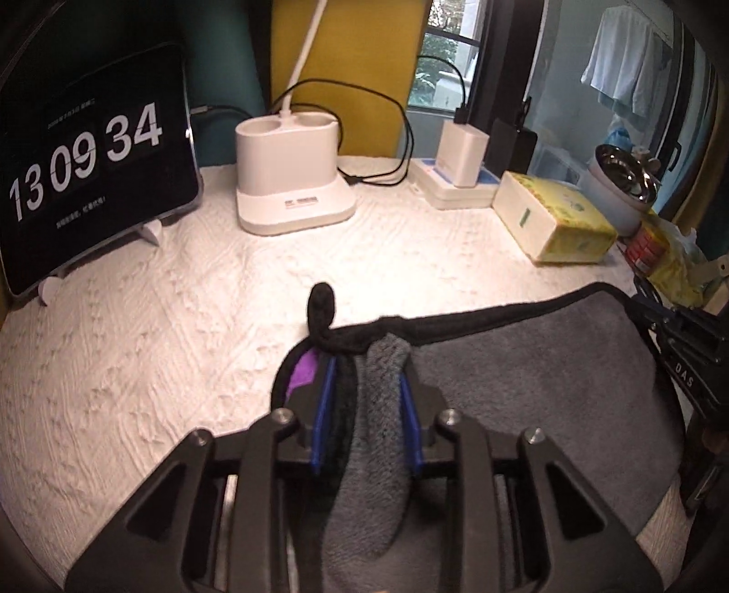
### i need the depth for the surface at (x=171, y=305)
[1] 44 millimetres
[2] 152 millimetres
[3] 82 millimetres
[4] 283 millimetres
2

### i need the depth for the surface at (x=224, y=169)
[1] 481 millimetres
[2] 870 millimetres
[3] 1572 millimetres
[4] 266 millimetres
4

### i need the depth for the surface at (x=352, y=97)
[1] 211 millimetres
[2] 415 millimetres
1

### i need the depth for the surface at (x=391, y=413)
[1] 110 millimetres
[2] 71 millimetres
1

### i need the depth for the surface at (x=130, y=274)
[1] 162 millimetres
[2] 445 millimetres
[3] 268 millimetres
1

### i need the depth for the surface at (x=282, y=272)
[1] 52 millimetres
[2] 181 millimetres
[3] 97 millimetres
2

